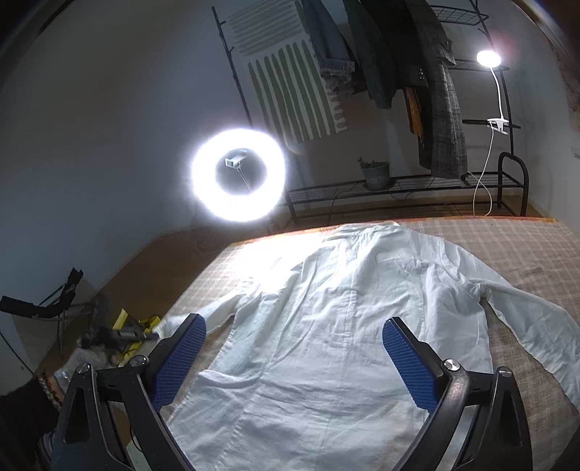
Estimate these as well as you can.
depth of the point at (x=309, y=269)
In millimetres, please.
466
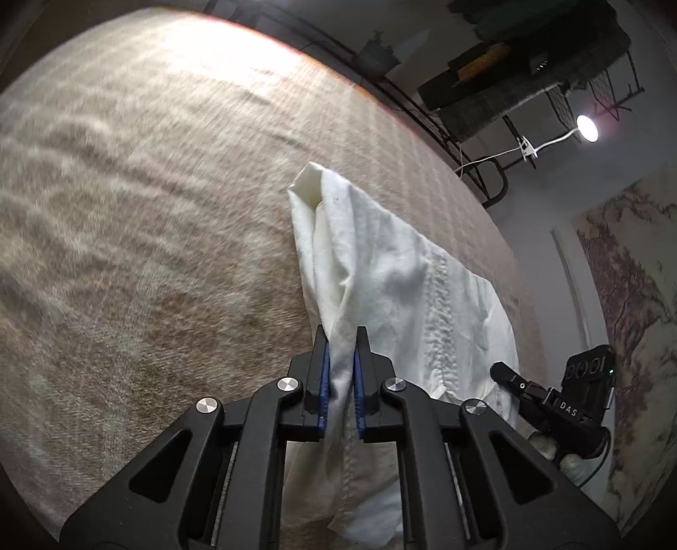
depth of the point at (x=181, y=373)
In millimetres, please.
101
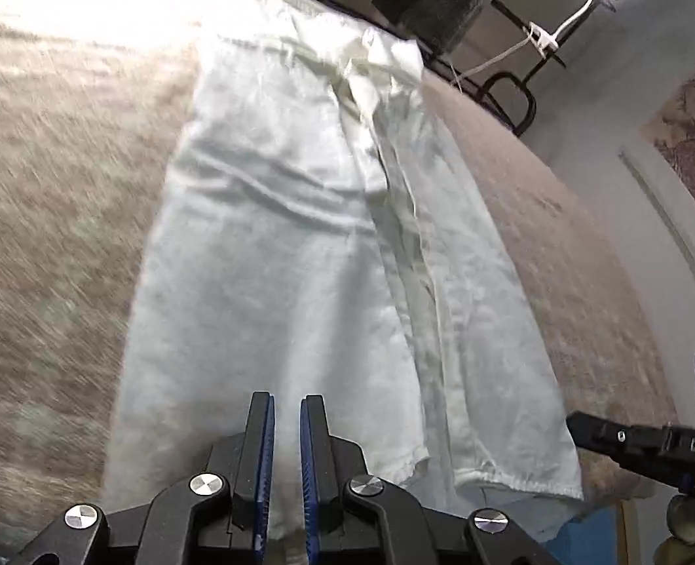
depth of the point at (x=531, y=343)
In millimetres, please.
239
